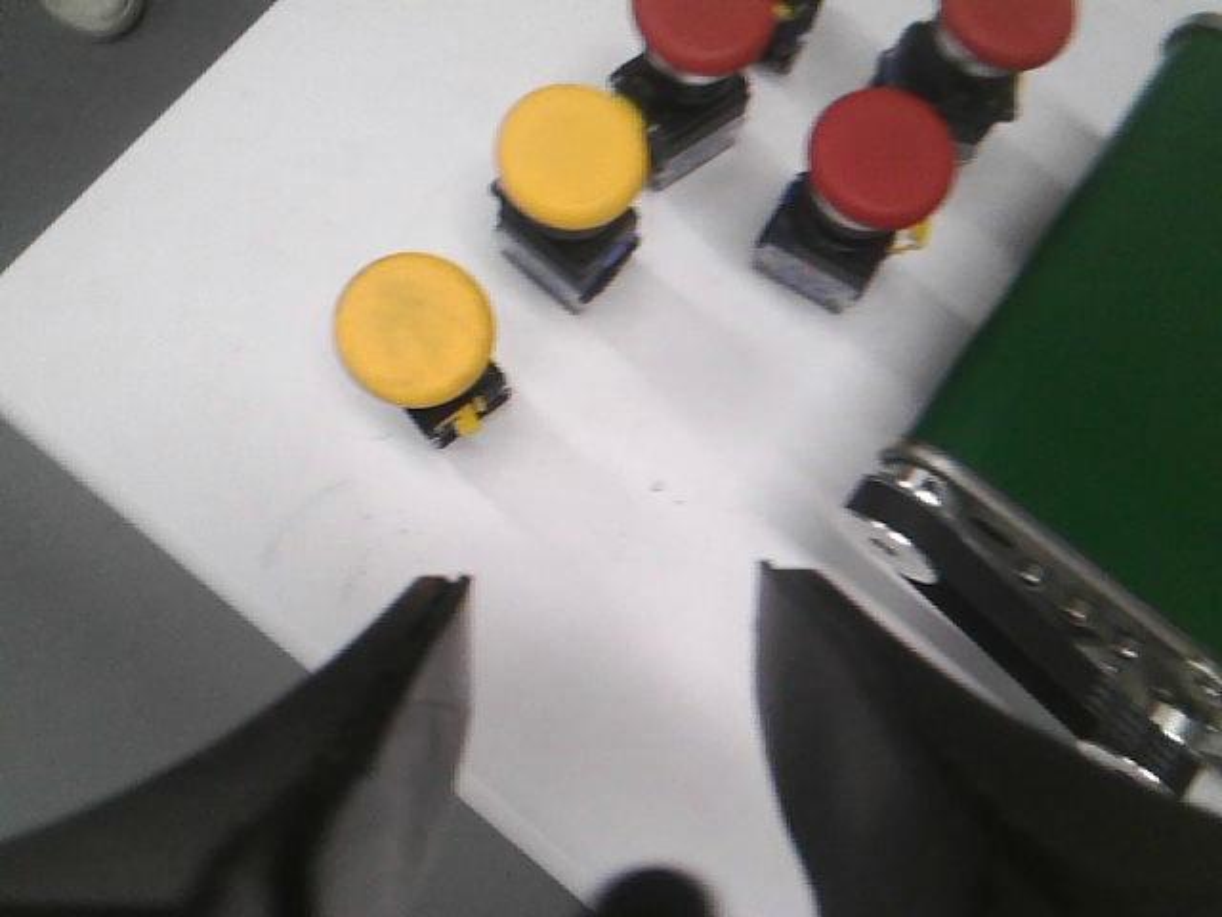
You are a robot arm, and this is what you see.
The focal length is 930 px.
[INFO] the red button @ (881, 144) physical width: 37mm
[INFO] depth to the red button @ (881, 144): 240mm
